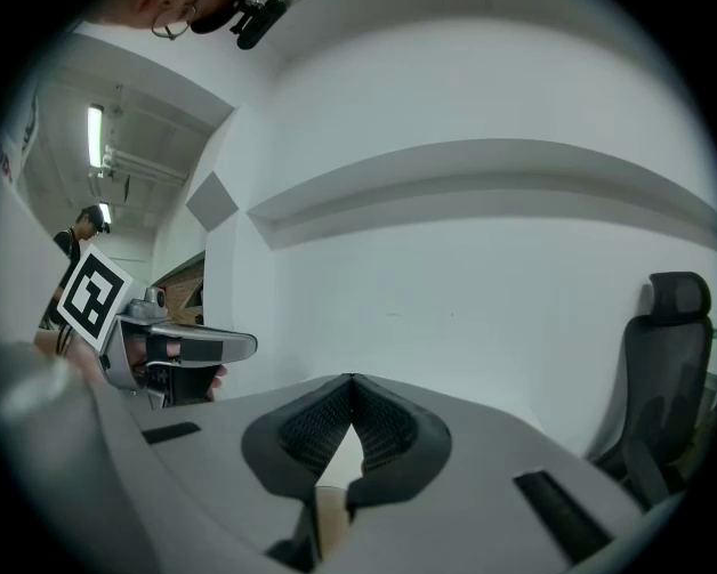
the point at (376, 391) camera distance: 8.5 cm
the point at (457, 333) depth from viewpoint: 44.4 cm
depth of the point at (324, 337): 62.5 cm
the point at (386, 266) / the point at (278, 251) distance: 51.7 cm
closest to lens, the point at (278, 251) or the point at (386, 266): the point at (386, 266)
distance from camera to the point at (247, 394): 60.4 cm
